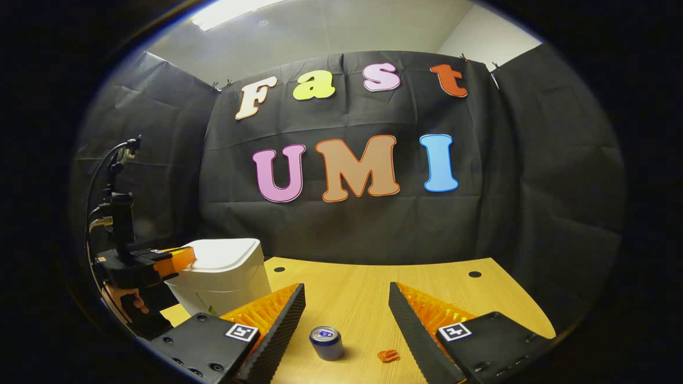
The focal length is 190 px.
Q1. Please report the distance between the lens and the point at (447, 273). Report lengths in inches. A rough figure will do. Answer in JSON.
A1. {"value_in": 25}

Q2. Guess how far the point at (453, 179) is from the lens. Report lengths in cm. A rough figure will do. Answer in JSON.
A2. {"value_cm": 77}

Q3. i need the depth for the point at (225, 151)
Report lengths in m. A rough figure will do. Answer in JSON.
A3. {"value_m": 0.97}

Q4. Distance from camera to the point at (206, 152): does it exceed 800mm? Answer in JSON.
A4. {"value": true}

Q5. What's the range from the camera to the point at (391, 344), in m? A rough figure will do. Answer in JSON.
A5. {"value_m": 0.29}

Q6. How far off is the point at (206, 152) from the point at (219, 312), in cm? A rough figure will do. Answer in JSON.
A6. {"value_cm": 113}

